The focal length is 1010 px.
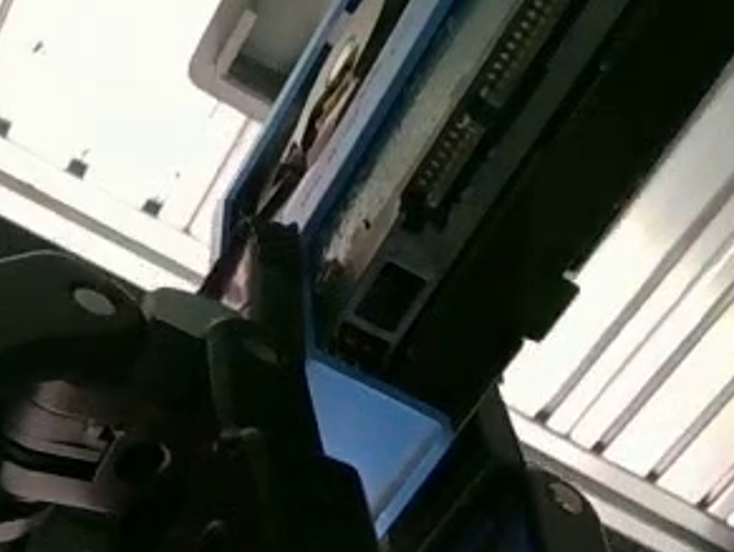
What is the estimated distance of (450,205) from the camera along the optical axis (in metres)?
0.12

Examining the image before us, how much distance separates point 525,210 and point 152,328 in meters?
0.04

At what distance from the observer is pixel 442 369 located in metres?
0.12

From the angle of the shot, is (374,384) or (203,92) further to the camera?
(203,92)

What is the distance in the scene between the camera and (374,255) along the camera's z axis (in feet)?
0.40

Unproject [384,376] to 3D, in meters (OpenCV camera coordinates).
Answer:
(0.002, 0.013, 0.125)

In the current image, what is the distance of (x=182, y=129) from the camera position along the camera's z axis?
0.48m

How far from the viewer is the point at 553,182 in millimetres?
117

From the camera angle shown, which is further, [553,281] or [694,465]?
[694,465]

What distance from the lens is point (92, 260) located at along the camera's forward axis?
0.49 meters

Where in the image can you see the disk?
[349,59]

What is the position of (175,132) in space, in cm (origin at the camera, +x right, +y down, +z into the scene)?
(-9.1, -6.7, 48.0)

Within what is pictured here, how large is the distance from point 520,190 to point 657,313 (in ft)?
1.45

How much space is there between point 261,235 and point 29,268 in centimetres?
4.6

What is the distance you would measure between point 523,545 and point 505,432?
0.02 m

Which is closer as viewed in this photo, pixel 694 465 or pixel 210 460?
pixel 210 460

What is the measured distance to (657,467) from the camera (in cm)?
57.7

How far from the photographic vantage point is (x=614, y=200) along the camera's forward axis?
0.387 feet
